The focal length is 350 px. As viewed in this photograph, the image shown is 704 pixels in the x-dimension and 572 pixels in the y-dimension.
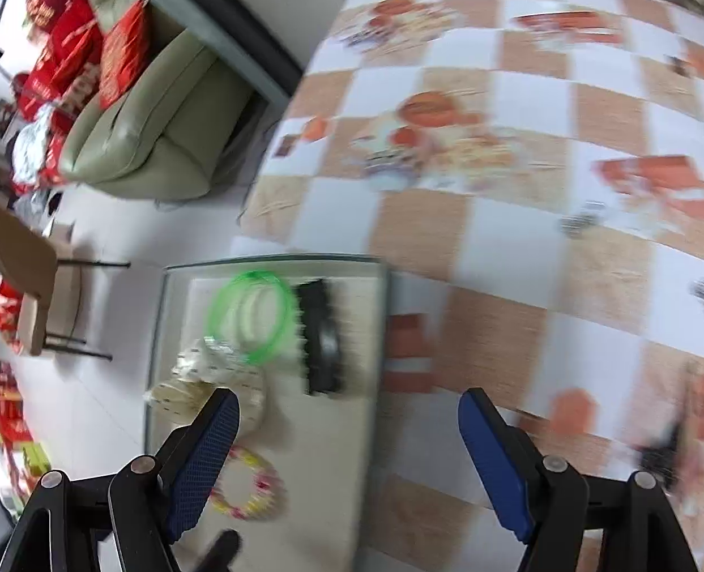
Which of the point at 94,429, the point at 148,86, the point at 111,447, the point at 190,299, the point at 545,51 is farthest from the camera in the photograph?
the point at 94,429

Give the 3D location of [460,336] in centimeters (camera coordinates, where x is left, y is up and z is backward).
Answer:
(-6.7, -3.1, -20.7)

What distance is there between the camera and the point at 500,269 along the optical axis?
206 mm

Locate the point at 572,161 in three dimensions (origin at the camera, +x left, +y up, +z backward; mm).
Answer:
(-153, 88, -197)

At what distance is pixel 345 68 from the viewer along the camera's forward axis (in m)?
0.303

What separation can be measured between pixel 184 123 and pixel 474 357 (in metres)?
0.930

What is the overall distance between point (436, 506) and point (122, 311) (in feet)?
5.268

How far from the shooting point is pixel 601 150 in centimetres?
18.8

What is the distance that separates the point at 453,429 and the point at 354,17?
0.426 m

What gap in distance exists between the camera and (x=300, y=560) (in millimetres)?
204

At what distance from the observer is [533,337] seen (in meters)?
0.188

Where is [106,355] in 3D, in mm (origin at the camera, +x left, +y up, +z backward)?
(1156, -314, -1321)

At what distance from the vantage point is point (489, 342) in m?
0.199

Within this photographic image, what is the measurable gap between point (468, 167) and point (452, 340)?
121mm

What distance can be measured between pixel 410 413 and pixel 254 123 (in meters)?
1.295

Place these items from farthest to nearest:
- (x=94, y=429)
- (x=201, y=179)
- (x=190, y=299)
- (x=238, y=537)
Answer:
(x=94, y=429) > (x=201, y=179) > (x=190, y=299) > (x=238, y=537)

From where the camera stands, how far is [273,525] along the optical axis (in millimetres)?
219

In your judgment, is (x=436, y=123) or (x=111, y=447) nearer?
(x=436, y=123)

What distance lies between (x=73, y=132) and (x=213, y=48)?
87.9 centimetres

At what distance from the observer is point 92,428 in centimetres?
132.3

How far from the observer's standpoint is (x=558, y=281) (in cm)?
18.8

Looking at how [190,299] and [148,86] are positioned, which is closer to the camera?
[190,299]

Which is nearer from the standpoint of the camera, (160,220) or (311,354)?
(311,354)
